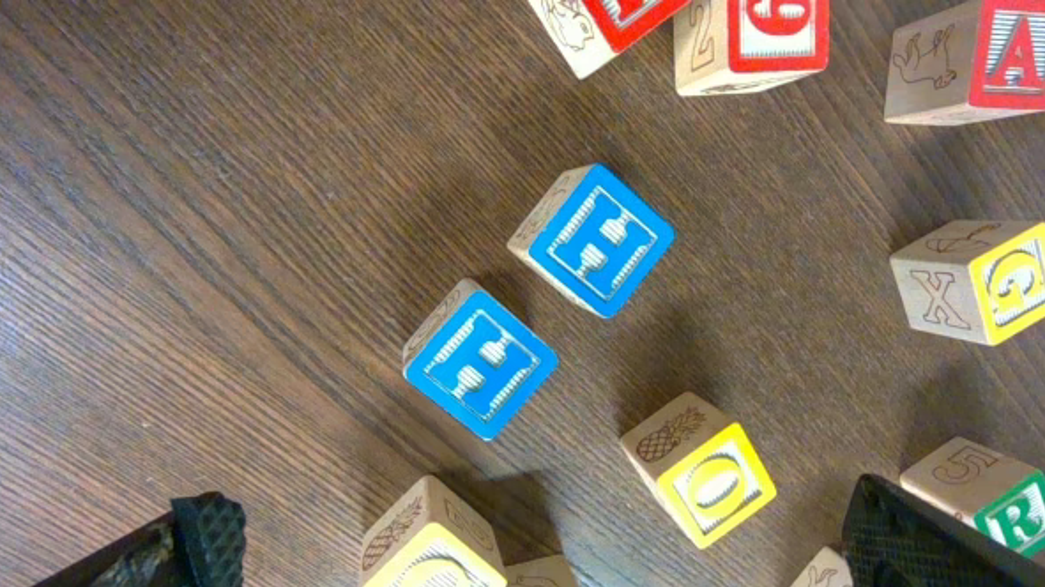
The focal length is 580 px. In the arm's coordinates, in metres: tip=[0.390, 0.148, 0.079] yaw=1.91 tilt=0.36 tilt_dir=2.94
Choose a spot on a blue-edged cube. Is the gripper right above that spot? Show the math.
Blue-edged cube: pixel (480, 363)
Where the gripper would land: (480, 415)
Offset right in the image ≈ 0.000 m
Offset up in the image ≈ 0.014 m
Image right, in the arm's axes = (cos(yaw), sin(yaw)) = (cos(1.91), sin(1.91)) = (-0.333, 0.943)
Image up, in the arm's axes = (-sin(yaw), cos(yaw)) = (-0.943, -0.333)
Move = offset right × image right + offset up × image up = 0.000 × (-0.333, 0.943) + 0.014 × (-0.943, -0.333) = (-0.013, -0.005) m
Target = tip + move = (0.390, 0.148) + (-0.013, -0.005) = (0.377, 0.143) m
Length of the move = √((-0.013)² + (-0.005)²) = 0.014 m
Lined up (within 0.02 m)? 0.014 < 0.02, so yes
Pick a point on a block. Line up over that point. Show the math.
Block: pixel (593, 239)
Where the gripper would land: (480, 415)
Offset right in the image ≈ 0.029 m
Offset up in the image ≈ 0.046 m
Image right, in the arm's axes = (cos(yaw), sin(yaw)) = (cos(1.91), sin(1.91)) = (-0.333, 0.943)
Image up, in the arm's axes = (-sin(yaw), cos(yaw)) = (-0.943, -0.333)
Move = offset right × image right + offset up × image up = 0.029 × (-0.333, 0.943) + 0.046 × (-0.943, -0.333) = (-0.053, 0.012) m
Target = tip + move = (0.390, 0.148) + (-0.053, 0.012) = (0.337, 0.160) m
Length of the move = √((-0.053)² + 0.012²) = 0.054 m
Lined up already (within 0.02 m)? 0.054 ≥ 0.02, so no
